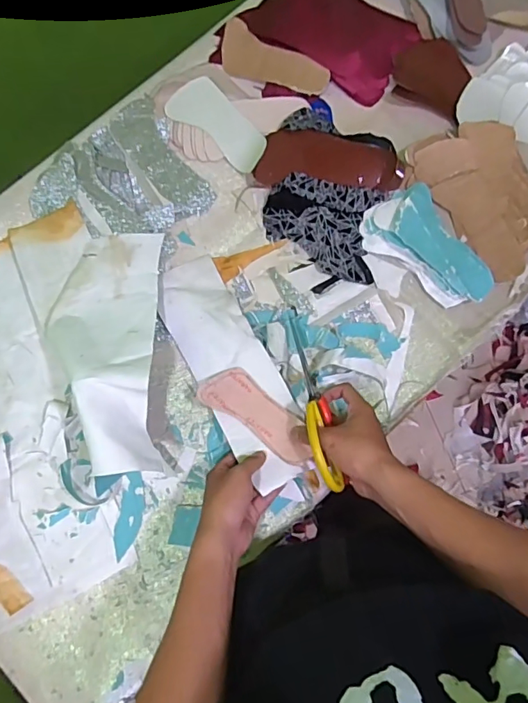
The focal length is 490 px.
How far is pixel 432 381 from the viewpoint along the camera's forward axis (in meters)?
0.657

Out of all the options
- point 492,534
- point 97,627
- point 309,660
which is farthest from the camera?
point 97,627

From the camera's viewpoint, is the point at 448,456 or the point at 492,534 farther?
the point at 448,456

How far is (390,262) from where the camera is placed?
689mm

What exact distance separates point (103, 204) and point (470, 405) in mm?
1176

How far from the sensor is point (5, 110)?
108.2 centimetres

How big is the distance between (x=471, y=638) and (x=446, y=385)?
1.166 metres

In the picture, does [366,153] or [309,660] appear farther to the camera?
[366,153]

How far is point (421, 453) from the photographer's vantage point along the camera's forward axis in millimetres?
1409

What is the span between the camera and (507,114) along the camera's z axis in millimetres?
717

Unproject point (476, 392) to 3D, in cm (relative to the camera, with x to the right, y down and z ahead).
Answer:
(62.0, 11.9, 143.1)

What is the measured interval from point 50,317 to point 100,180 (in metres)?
0.202

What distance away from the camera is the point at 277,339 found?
635 millimetres

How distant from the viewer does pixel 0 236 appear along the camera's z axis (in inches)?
26.45

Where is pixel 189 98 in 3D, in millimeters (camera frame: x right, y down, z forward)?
(-104, -352, 682)

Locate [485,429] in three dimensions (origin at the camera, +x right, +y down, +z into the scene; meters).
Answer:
(0.639, 0.225, 1.417)

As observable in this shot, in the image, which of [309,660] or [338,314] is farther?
[338,314]

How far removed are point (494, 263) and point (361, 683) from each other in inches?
22.66

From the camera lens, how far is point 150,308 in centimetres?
62.3

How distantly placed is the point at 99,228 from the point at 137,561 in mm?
435

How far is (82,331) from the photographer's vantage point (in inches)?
23.32

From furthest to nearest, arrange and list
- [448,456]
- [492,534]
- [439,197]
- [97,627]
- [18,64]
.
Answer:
[448,456]
[18,64]
[439,197]
[97,627]
[492,534]

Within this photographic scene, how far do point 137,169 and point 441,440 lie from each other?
112.2 cm
